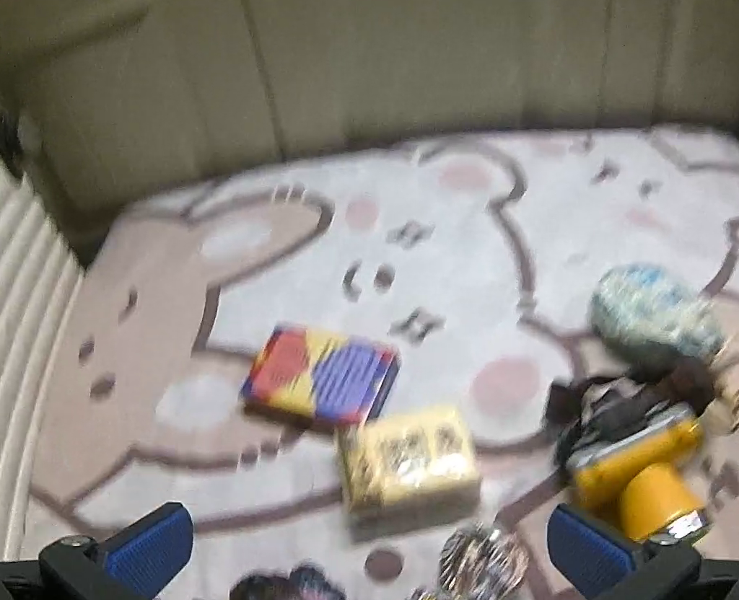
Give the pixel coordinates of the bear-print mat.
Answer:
(444,232)

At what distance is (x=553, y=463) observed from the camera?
0.323 meters

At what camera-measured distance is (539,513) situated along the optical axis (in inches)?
11.81

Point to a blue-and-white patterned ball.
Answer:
(653,315)

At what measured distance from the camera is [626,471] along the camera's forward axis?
0.291 m

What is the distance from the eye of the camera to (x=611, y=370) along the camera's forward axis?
373mm

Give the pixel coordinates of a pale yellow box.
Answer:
(408, 459)

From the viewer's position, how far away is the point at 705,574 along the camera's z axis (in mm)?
73

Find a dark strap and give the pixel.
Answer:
(624, 394)

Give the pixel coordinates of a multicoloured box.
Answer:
(321,373)
